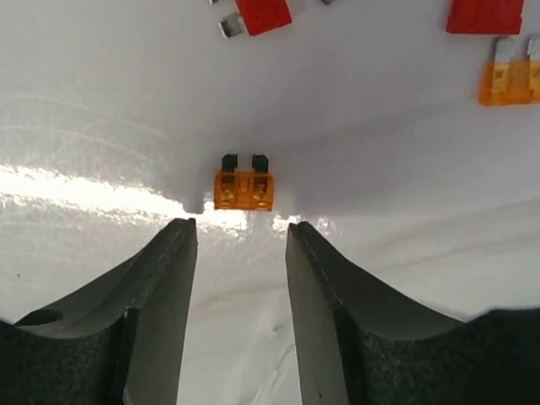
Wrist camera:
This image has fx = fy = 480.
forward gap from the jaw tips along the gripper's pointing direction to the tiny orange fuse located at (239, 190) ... 0.4 inches
